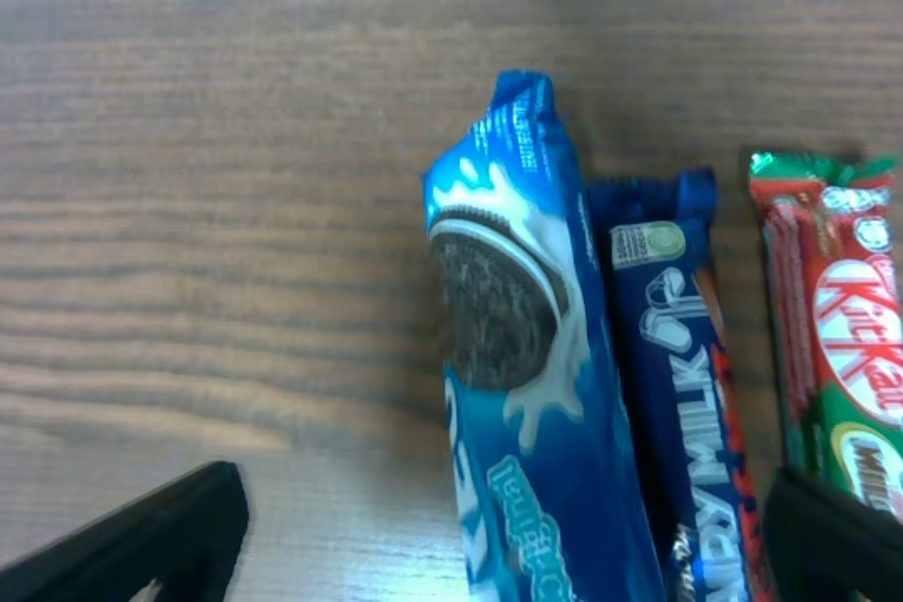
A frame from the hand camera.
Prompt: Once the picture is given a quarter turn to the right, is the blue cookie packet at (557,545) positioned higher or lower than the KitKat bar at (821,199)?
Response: higher

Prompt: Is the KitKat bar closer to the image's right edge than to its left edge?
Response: yes

